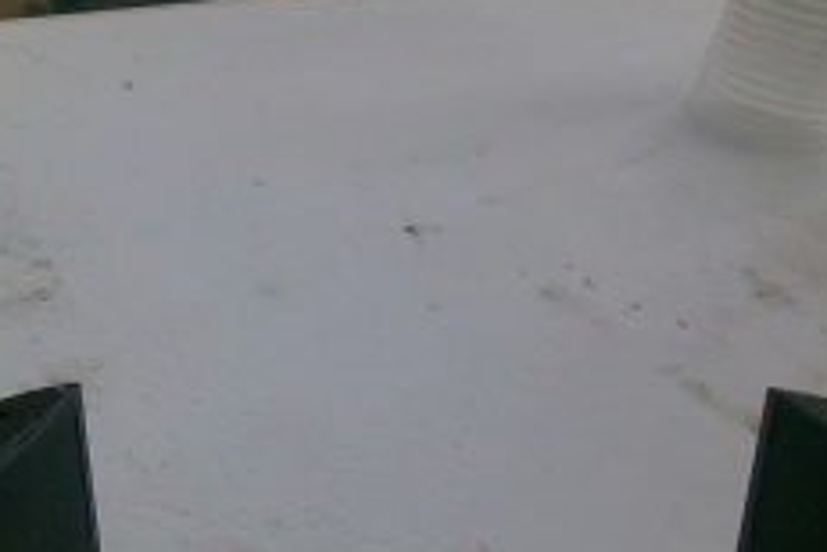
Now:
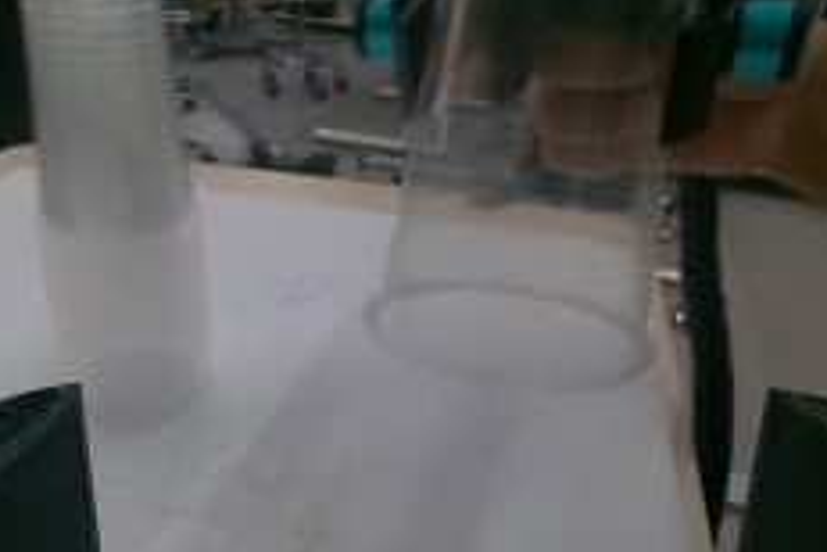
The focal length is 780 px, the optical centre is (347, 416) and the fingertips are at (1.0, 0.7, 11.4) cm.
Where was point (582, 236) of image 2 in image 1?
out of view
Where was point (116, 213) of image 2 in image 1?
out of view
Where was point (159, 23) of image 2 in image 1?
out of view
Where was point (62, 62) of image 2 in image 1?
out of view
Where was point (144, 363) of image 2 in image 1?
[774, 119]
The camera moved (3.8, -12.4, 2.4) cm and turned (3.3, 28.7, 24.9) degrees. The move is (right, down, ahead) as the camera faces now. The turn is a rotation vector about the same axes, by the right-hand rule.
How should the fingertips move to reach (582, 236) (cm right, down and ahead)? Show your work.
In image 1: out of view, so can't triangulate
Depth ~ 16.5 cm
Right of the camera = (x - centre x) * depth / focal length = (582 - 347) * 16.5 / 780 = 5.0 cm
Down from the camera = (y - centre y) * depth / focal length = (236 - 416) * 16.5 / 780 = -3.8 cm
Offset = (right, down, depth) - fingertips = (5.0, -3.8, 16.5) - (1.0, 0.7, 11.4) = (4.0, -4.5, 5.1) cm
Between the fingers? no
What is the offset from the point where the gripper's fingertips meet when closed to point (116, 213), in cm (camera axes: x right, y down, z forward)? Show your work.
In image 1: out of view, so can't triangulate
Depth ~ 31.8 cm
Right of the camera = (x - centre x) * depth / focal length = (116 - 347) * 31.8 / 780 = -9.4 cm
Down from the camera = (y - centre y) * depth / focal length = (213 - 416) * 31.8 / 780 = -8.3 cm
Offset = (right, down, depth) - fingertips = (-9.4, -8.3, 31.8) - (1.0, 0.7, 11.4) = (-10.4, -9.0, 20.4) cm
Between the fingers? no
